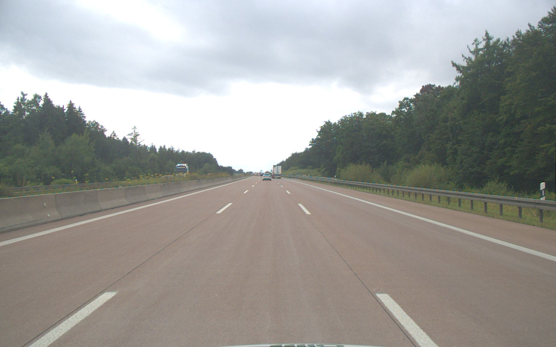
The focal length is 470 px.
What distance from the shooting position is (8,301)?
5.50 metres

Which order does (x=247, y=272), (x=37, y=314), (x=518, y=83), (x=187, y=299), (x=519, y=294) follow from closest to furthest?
1. (x=37, y=314)
2. (x=187, y=299)
3. (x=519, y=294)
4. (x=247, y=272)
5. (x=518, y=83)

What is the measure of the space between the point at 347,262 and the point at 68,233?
23.9 ft

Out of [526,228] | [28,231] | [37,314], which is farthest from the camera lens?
[526,228]

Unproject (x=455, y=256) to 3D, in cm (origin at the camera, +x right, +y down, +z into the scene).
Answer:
(323, 154, 874)

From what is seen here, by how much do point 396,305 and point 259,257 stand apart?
11.6 ft

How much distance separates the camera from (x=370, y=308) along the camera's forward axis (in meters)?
5.34

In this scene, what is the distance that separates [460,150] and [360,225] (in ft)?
185

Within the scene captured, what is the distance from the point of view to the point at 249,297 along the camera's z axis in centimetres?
580

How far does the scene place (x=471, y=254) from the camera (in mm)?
9151

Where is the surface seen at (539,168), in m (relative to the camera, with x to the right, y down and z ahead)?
(26.95, -0.20, 49.08)

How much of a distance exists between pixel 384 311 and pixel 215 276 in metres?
2.77

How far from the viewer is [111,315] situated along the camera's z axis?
5.05 m

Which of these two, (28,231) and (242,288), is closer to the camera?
(242,288)

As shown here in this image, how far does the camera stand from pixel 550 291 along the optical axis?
6.26 m

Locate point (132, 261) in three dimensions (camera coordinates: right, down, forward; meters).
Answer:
(-2.54, 1.47, 7.94)

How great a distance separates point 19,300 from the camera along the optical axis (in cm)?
555

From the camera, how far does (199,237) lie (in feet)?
36.3

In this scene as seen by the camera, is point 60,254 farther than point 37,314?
Yes

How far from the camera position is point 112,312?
5107 millimetres

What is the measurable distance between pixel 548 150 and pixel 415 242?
42093 mm

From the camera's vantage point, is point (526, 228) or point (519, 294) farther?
point (526, 228)

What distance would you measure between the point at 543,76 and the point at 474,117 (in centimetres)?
1571
